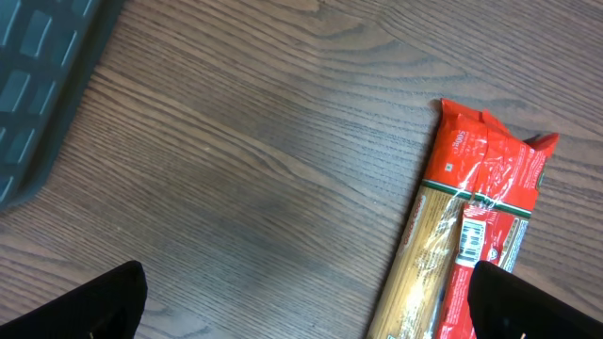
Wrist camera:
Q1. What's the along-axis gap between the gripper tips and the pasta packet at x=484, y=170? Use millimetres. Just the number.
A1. 123

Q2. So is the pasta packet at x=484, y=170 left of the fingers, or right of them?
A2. right

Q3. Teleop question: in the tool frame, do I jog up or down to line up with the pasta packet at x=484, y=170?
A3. down

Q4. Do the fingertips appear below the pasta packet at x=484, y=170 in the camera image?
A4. yes

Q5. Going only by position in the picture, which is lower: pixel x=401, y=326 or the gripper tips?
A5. pixel x=401, y=326

